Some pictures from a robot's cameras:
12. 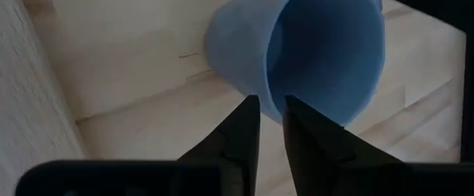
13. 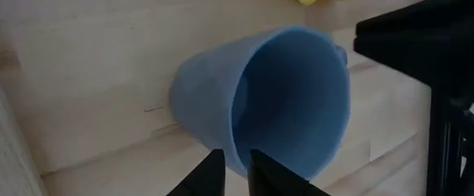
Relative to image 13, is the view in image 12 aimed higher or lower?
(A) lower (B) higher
A
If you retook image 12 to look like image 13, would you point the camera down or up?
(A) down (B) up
B
